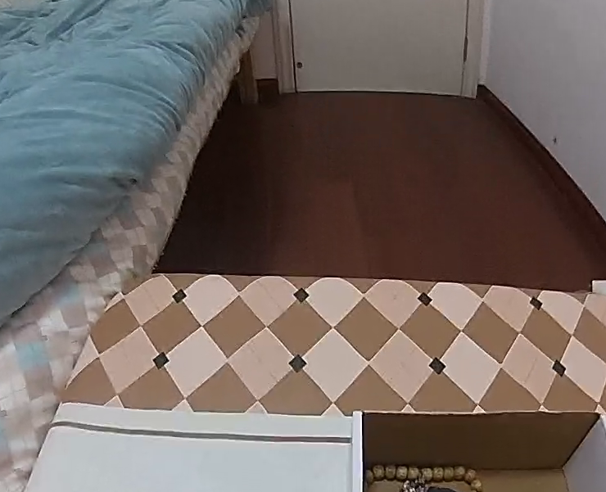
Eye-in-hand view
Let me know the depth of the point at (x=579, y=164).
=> 145.9 cm
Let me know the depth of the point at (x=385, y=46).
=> 218.3 cm
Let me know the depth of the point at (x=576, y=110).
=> 142.9 cm
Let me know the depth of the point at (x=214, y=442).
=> 35.5 cm
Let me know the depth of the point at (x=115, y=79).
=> 62.5 cm
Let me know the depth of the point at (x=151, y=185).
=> 68.7 cm
